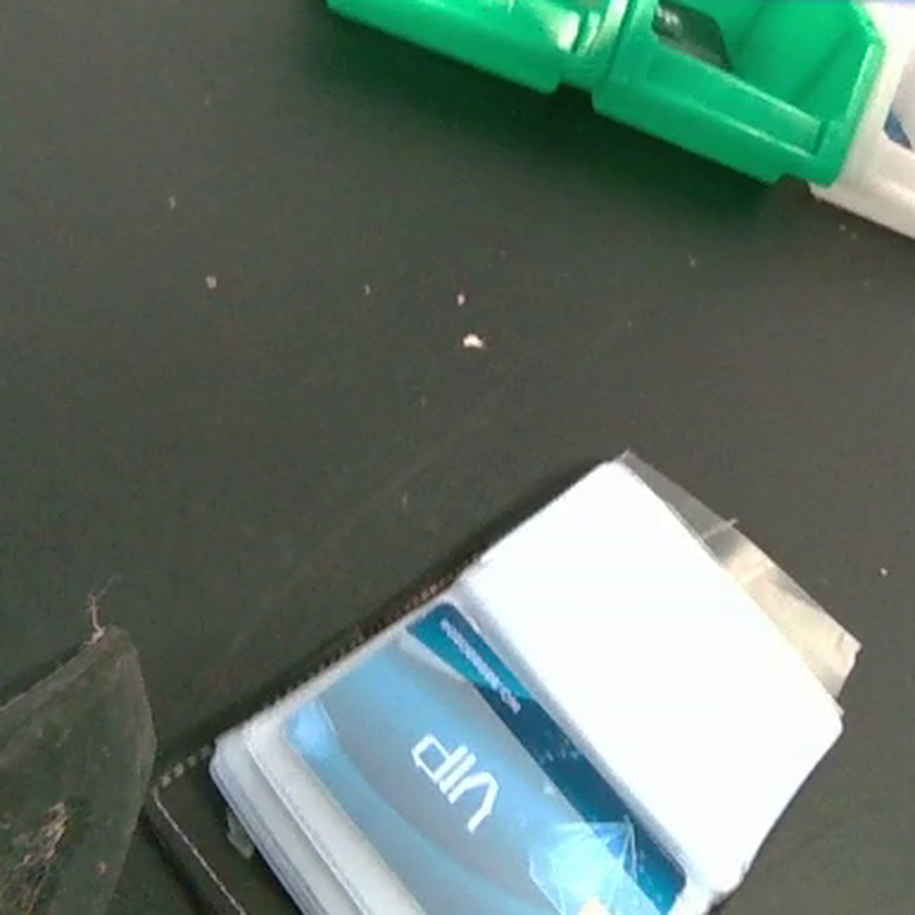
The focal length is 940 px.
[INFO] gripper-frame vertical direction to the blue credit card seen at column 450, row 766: down
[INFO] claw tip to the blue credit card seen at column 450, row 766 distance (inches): 4.6
